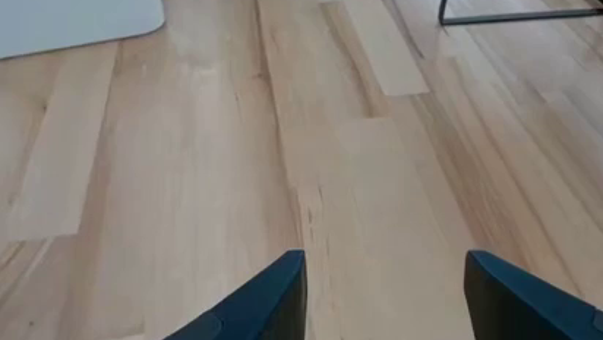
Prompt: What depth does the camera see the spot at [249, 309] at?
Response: Looks like 3.0in.

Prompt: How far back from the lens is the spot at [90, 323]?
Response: Its depth is about 10.8in.

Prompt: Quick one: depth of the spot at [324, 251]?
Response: Close to 11.8in.

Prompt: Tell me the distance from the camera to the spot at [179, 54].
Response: Maybe 18.3in.

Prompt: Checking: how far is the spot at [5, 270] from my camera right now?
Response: It's roughly 11.9in from the lens.

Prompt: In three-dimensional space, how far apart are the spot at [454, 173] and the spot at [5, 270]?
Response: Around 11.7in, point to point.

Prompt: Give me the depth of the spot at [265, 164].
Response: Looks like 14.0in.

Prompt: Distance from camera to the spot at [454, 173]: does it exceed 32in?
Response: nope

